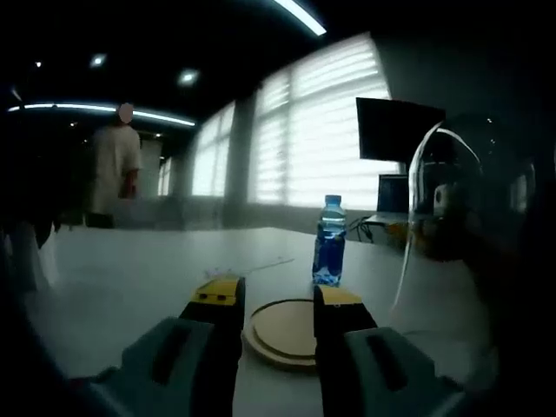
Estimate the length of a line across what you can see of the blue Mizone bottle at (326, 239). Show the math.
Real span ≈ 6.5 cm
Edge pixels: (316, 238), (344, 241)
Span in the image = √((344 - 316)² + (241 - 238)²) = 28 px
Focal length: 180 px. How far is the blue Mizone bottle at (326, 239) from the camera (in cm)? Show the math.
Distance from the camera = focal length × real span / span in the image = 180 × 6.5 / 28 = 41.8 cm
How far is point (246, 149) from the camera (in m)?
2.575
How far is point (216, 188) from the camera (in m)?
3.149
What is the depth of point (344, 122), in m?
1.489
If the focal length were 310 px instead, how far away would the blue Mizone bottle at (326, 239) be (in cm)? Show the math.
Distance from the camera = focal length × real span / span in the image = 310 × 6.5 / 28 = 72.0 cm
